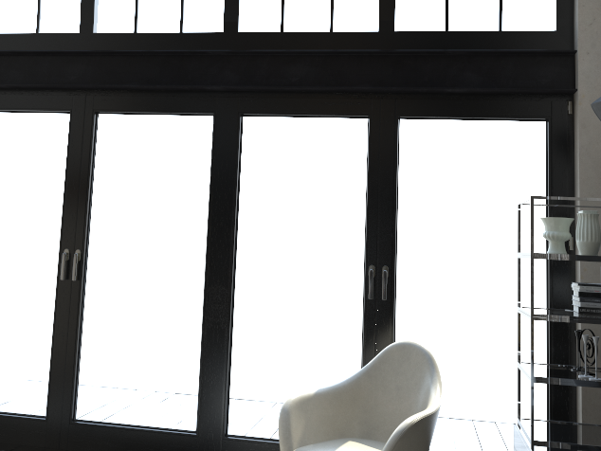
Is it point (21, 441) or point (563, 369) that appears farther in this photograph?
point (21, 441)

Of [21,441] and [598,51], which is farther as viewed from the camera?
[21,441]

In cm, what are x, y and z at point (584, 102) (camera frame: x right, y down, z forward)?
(165, -72, 498)

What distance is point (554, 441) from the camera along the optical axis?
4.16 metres

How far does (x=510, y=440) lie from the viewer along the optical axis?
22.7 feet

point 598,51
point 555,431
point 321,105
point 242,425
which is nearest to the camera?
point 555,431

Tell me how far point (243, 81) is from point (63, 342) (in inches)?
81.5

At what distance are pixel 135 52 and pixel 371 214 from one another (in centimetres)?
187

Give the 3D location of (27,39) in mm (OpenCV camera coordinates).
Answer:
(-1897, -1283, 5601)

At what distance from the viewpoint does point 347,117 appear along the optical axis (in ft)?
17.5

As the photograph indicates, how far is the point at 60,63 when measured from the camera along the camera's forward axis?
553 centimetres

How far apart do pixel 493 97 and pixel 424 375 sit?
1798 millimetres

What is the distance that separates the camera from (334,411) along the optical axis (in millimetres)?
4500

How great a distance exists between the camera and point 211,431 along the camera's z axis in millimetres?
5353

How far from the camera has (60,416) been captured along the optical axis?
18.0 feet

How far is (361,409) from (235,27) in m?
2.50

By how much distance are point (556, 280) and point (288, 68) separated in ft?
6.74

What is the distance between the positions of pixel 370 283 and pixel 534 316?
4.06ft

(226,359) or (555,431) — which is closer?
(555,431)

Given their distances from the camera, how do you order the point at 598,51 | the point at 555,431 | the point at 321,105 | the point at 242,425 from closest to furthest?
the point at 555,431 → the point at 598,51 → the point at 321,105 → the point at 242,425

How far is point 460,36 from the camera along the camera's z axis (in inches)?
205

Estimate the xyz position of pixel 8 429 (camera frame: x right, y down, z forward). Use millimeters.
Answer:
(-1904, 1321, 5534)

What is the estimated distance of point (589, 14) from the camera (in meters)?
4.98
